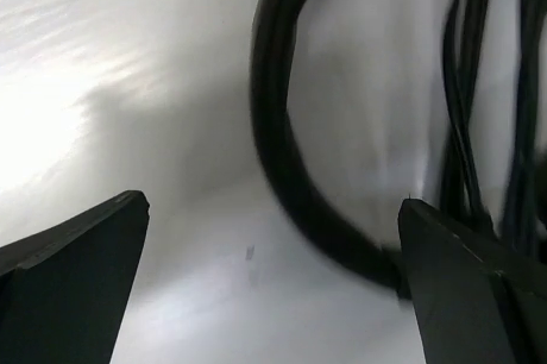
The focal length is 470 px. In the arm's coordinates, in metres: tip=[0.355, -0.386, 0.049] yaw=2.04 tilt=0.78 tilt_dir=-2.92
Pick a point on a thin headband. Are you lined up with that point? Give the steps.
Thin headband: at (271, 89)
Spot straight below the gripper: (254, 185)
Error right in the picture ≈ 0.003 m
Error up in the picture ≈ 0.035 m
Picture right, in the arm's axes = (cos(yaw), sin(yaw)) = (cos(2.04), sin(2.04)) = (-0.452, 0.892)
Picture up, in the arm's axes = (-sin(yaw), cos(yaw)) = (-0.892, -0.452)
Move = error right × picture right + error up × picture up = 0.003 × (-0.452, 0.892) + 0.035 × (-0.892, -0.452) = (-0.033, -0.013) m
Target = tip + move = (0.355, -0.386) + (-0.033, -0.013) = (0.322, -0.399) m
Length of the move = √((-0.033)² + (-0.013)²) = 0.035 m
Lined up (within 0.02 m)? 0.035 ≥ 0.02, so no
